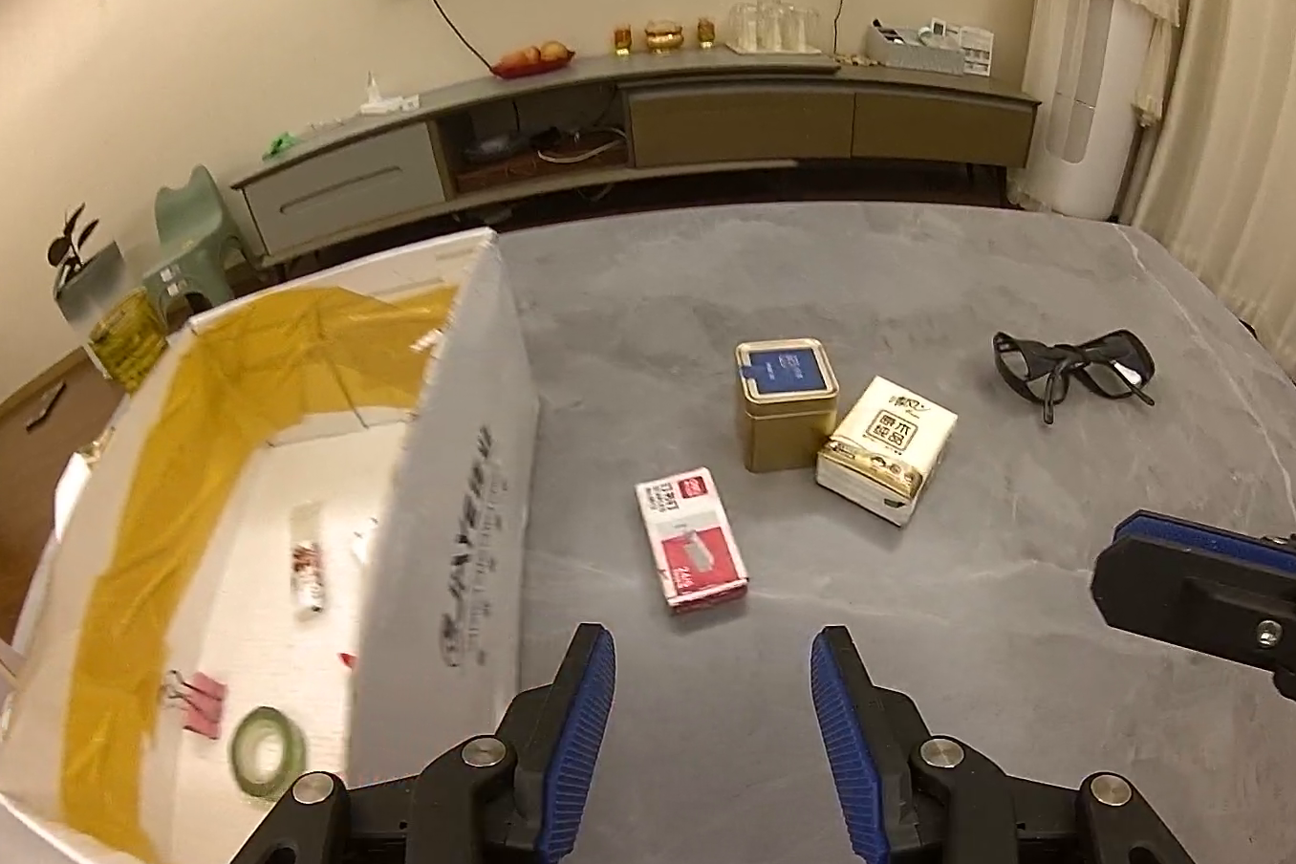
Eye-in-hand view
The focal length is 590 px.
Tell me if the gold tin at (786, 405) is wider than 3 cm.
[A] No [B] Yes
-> [B] Yes
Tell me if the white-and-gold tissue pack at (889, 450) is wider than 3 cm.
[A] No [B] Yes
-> [B] Yes
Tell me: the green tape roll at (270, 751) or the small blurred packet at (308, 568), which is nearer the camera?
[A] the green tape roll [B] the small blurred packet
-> [A] the green tape roll
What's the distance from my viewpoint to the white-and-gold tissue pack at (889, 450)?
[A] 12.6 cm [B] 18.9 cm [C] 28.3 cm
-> [C] 28.3 cm
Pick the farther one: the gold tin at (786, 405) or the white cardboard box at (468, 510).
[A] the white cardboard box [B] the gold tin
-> [B] the gold tin
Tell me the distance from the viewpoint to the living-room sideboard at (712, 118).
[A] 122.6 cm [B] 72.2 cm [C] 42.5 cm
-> [A] 122.6 cm
